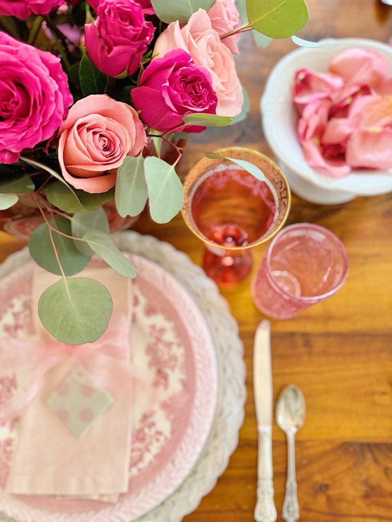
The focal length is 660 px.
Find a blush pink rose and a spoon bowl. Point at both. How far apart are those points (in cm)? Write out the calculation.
Blush pink rose: pixel (205, 58), depth ~ 45.7 cm
Spoon bowl: pixel (290, 409), depth ~ 63.1 cm
Difference in the image plane ~ 29.6 cm
Depth difference = 63.1 - 45.7 = 17.4 cm
Straight-line distance = sqrt(difference in the image plane**2 + depth difference**2) = sqrt(29.6**2 + 17.4**2) = 34.3 cm
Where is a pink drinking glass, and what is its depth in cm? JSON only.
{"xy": [234, 211], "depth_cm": 64.6}
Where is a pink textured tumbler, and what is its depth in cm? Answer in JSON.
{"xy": [299, 269], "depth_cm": 67.7}
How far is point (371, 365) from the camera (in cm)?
65.4
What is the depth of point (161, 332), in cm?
63.7
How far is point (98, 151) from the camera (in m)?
0.440
